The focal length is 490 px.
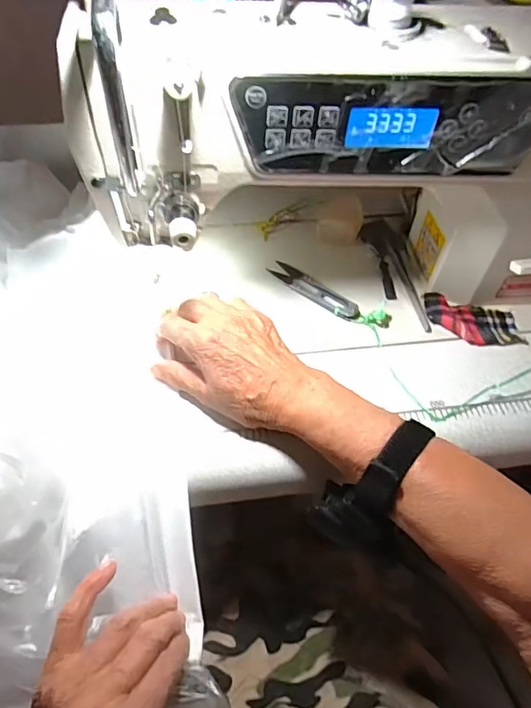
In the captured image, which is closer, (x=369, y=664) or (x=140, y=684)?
(x=140, y=684)

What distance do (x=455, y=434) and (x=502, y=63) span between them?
0.249 m

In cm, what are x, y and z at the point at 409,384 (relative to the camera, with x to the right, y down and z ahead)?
(11.9, 2.5, 40.5)

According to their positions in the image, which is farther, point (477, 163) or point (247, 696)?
point (247, 696)

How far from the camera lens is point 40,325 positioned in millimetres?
370

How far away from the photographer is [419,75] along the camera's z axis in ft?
0.935

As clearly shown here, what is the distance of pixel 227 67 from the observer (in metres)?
0.275

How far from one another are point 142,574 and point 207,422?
0.371ft

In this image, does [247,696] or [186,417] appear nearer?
[186,417]

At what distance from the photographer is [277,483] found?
365 mm

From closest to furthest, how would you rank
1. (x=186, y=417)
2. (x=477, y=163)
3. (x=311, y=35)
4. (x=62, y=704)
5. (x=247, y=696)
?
(x=62, y=704) < (x=311, y=35) < (x=477, y=163) < (x=186, y=417) < (x=247, y=696)

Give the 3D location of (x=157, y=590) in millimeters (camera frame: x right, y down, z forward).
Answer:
(-72, 159, 329)

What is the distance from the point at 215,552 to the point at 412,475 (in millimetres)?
606

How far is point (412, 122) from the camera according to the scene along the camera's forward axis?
0.310 metres

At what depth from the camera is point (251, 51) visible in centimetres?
28.1

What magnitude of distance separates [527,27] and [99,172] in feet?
0.982

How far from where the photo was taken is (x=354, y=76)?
0.282 m

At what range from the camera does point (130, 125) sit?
0.963 feet

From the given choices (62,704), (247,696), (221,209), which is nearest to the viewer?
(62,704)

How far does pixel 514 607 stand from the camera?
273mm

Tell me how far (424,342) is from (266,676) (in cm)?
33.2

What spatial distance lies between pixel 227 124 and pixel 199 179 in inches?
1.68

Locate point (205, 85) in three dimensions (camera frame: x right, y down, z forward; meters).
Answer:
(-0.034, -0.153, 0.280)
